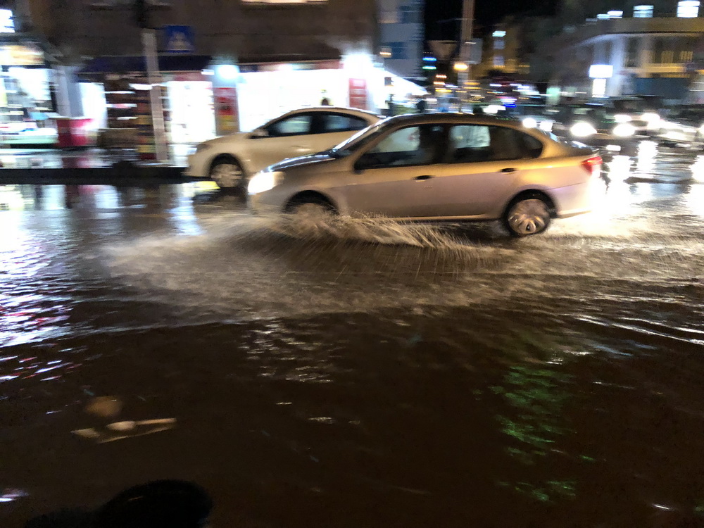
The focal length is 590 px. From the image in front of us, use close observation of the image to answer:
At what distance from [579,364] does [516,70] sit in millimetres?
73316

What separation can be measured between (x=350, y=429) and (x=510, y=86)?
152 feet

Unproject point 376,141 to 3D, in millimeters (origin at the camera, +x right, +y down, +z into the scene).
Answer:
(308, -1551, 7531)

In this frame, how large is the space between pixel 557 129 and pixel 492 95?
61.3ft

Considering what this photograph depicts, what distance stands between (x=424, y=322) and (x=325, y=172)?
3.14m

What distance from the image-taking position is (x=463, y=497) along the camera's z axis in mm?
2912

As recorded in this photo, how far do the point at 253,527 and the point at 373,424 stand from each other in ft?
3.38

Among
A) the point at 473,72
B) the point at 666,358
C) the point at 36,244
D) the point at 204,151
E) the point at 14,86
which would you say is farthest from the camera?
the point at 473,72

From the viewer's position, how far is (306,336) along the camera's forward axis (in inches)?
186

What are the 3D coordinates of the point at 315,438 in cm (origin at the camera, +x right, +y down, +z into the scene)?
(-21, 100, 339)

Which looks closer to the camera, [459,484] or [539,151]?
[459,484]

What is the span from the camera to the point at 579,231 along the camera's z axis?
8.18m

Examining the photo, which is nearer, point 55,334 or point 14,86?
point 55,334

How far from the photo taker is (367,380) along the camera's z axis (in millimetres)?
4047

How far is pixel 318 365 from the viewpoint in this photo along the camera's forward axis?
14.0 ft

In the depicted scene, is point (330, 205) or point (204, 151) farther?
point (204, 151)

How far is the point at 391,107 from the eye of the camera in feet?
73.6

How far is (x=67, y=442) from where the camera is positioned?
133 inches

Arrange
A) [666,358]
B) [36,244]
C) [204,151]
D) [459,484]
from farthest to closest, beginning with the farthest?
[204,151] → [36,244] → [666,358] → [459,484]

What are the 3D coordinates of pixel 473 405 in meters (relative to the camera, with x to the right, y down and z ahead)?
(0.76, 0.89, 3.73)

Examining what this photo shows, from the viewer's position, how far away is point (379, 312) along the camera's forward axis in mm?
5230

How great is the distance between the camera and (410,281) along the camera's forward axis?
19.9ft

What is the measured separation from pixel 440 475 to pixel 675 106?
98.0 ft
